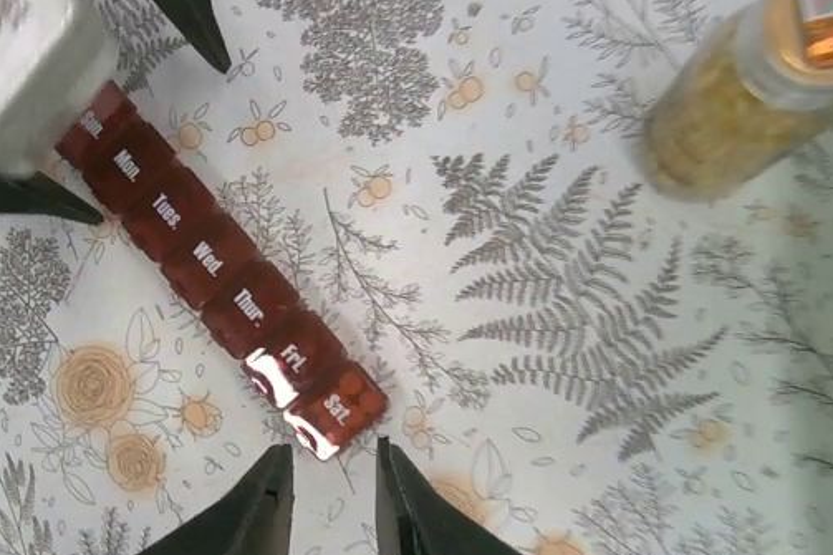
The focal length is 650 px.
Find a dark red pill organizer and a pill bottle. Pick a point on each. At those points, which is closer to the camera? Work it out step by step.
Dark red pill organizer: at (257, 317), depth ≈ 27.2 cm
Pill bottle: at (779, 68), depth ≈ 18.7 cm
Depths: 18.7 < 27.2
Closer: pill bottle
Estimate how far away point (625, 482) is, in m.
0.276
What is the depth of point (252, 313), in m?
0.273
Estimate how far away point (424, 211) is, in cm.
29.2
